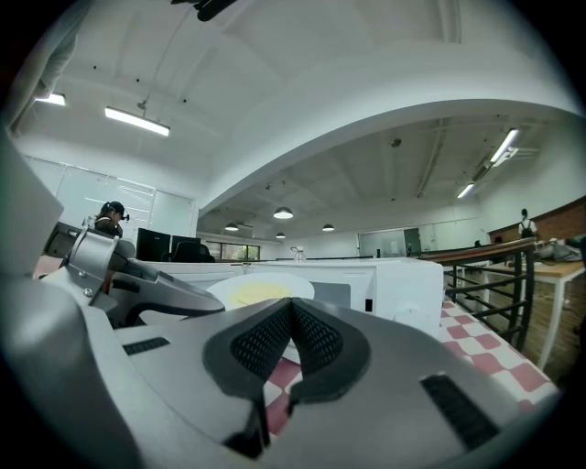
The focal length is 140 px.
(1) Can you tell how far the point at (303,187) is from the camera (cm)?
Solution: Its depth is about 414.9 centimetres.
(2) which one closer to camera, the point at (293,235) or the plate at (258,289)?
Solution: the plate at (258,289)
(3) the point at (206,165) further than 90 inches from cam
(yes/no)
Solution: Yes.
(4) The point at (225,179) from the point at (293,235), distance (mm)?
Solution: Best guess: 3837 millimetres.
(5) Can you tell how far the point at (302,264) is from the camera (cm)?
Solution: Depth: 29.2 centimetres.
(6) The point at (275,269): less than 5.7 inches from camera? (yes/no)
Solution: No.
